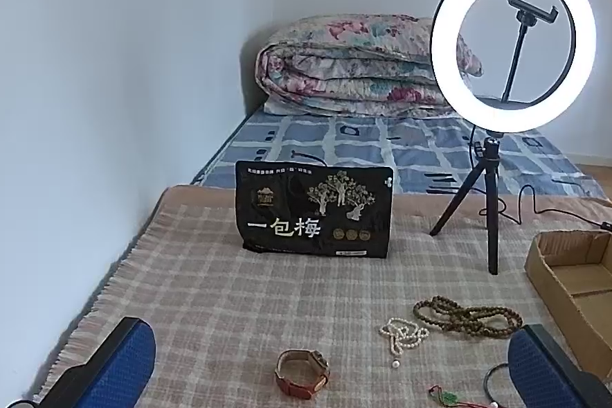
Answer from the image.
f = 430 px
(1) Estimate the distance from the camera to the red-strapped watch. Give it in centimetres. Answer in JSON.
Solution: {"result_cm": 46.6}
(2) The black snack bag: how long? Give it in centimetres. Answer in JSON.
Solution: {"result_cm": 23.4}
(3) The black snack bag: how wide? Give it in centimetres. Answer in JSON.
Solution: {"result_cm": 14.0}
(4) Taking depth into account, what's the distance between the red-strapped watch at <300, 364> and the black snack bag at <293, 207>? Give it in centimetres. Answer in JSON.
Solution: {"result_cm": 24.9}
